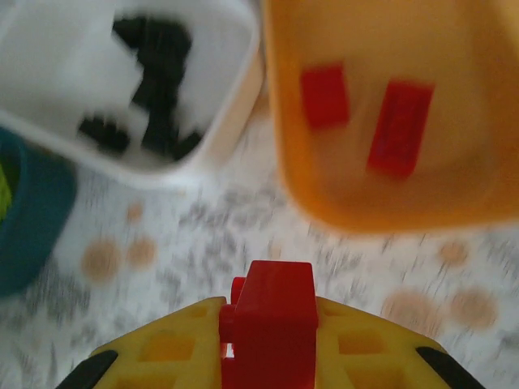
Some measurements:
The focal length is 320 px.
Prompt: how far away is the red lego located at x=402, y=119 from the camera in this shot
Use centimetres.
Response: 22.6 centimetres.

Prompt: Distance between the orange container located at x=455, y=44 and the red lego located at x=402, y=119 please
Use centimetres.
Response: 8.9 centimetres.

Prompt: Where along the depth axis is the orange container located at x=455, y=44, counting from the camera? Use centimetres.
Response: 25.1 centimetres.

Prompt: To grasp the red lego located at x=402, y=119, what opening width is needed? Use centimetres.
Response: 3.1 centimetres.

Prompt: Which is further off, the dark teal container located at x=44, y=196 or the white container located at x=67, y=70?
Response: The white container.

Prompt: What's the biggest dimension of the red lego located at x=402, y=119? Use centimetres.
Response: 6.8 centimetres.

Prompt: Straight-line distance, the dark teal container located at x=44, y=196 to the white container located at x=67, y=70? Use centimetres.
Response: 15.5 centimetres.

